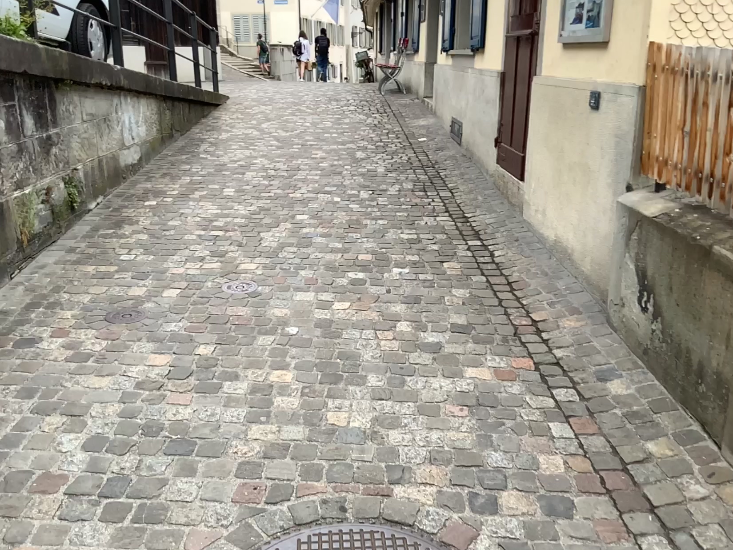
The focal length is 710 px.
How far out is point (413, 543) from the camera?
78.4 inches

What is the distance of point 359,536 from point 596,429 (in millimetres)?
1015

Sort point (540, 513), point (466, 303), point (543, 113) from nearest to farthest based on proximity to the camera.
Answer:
point (540, 513) < point (466, 303) < point (543, 113)

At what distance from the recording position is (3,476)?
7.24 ft

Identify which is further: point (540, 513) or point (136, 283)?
point (136, 283)

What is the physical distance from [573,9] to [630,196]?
57.4 inches

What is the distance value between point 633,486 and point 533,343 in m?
1.04

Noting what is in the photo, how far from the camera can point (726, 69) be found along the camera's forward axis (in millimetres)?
2345

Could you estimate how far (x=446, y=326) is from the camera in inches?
133

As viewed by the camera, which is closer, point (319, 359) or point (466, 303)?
point (319, 359)

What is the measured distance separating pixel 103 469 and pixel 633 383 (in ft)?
6.49

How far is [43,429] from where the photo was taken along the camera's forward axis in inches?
96.4

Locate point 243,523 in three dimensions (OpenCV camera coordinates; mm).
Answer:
(-355, 714, 2048)

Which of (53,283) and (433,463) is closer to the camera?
(433,463)

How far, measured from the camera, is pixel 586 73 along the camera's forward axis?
3648 millimetres

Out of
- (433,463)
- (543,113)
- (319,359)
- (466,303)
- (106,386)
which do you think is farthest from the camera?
(543,113)

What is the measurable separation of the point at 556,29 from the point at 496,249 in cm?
134

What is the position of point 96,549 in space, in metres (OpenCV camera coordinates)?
(-0.73, 0.75, 1.94)

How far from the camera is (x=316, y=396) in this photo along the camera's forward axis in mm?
2729

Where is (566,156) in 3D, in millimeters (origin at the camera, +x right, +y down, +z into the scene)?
(1107, -656, 3909)

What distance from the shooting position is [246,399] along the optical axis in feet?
8.82

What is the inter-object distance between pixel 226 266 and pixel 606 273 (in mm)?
2067

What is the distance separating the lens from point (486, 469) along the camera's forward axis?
232 centimetres
